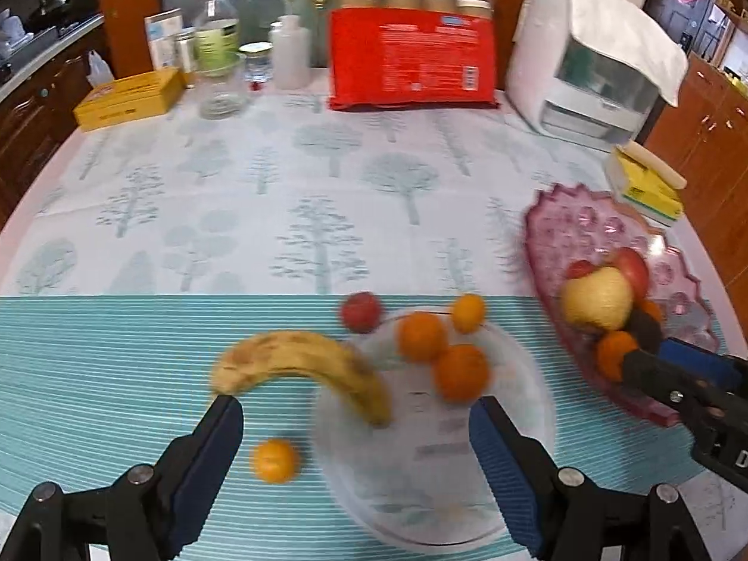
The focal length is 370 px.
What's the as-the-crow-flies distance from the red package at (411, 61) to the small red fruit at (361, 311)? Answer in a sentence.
I get 397 mm.
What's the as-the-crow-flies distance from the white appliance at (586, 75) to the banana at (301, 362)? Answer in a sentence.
I get 593 mm.
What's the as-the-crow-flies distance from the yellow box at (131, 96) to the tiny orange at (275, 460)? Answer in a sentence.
I get 575 mm.
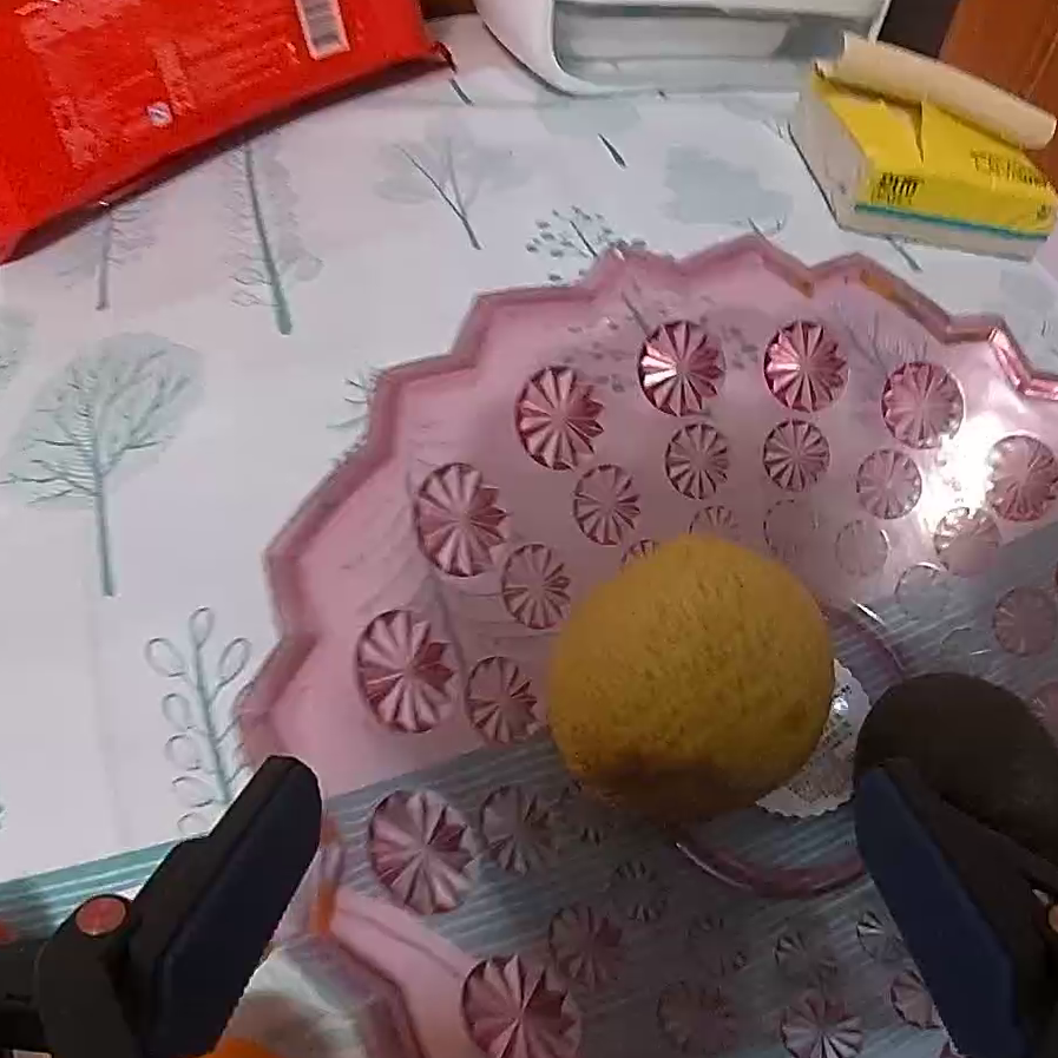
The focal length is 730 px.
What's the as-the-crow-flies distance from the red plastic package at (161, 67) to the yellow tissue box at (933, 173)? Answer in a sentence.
I get 394 mm.
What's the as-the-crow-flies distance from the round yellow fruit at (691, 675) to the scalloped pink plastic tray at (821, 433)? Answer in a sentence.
I get 121 mm.
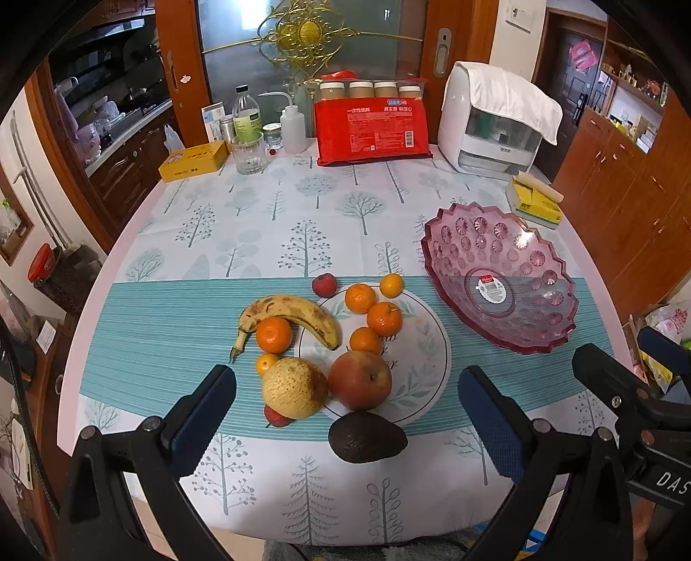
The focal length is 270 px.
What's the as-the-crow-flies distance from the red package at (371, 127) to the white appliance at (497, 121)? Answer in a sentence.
I get 305 mm.
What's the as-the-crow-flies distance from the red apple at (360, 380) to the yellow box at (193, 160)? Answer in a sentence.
I get 654 mm.
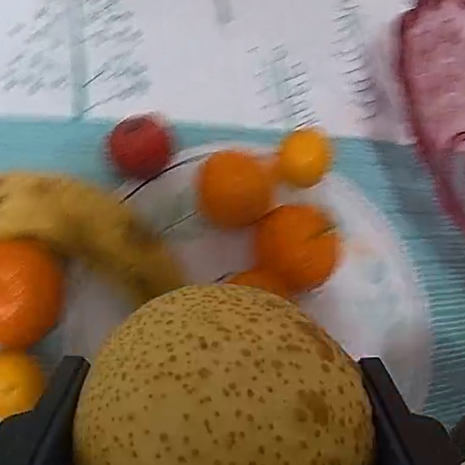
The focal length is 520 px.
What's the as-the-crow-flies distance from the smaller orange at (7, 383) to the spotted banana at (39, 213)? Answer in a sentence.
I get 75 mm.
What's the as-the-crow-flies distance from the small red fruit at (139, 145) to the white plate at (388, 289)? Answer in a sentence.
I get 164 mm.
